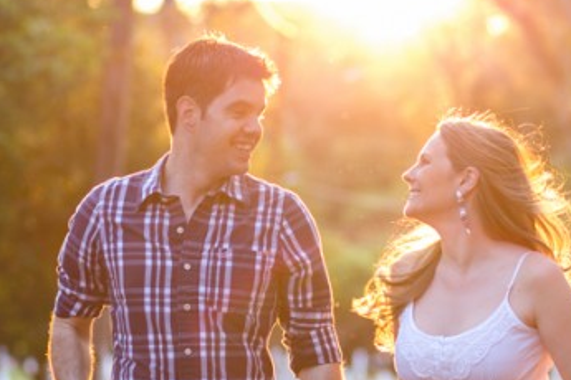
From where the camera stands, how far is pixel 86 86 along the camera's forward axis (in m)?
26.1

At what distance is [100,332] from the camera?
24.2 meters

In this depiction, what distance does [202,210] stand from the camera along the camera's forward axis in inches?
240

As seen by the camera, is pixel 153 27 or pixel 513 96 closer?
pixel 153 27

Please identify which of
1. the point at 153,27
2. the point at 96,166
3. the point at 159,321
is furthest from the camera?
the point at 153,27

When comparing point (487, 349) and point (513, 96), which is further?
point (513, 96)

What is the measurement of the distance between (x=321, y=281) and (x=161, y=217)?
0.49m

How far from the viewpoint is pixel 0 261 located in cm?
2620

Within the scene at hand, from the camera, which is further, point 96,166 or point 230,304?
point 96,166

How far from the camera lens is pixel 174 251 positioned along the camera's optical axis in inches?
237

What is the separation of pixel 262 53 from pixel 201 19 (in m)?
24.8

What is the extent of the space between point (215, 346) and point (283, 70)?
27296 mm

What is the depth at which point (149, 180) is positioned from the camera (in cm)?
615

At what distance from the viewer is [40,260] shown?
26333mm

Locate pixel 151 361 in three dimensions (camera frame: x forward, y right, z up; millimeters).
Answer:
(5923, -353, -452)

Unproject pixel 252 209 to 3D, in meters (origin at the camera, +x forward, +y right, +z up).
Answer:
(6.14, -0.09, -0.05)

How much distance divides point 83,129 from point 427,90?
74.4 ft

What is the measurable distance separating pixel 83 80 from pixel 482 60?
20.2 m

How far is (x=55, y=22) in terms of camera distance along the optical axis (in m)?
23.5

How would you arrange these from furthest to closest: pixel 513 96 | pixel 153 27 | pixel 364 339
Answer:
pixel 364 339, pixel 513 96, pixel 153 27

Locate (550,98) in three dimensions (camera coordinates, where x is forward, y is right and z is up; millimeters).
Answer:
(45396, 5382, 1870)

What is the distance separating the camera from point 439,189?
6292mm

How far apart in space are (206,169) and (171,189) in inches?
4.5
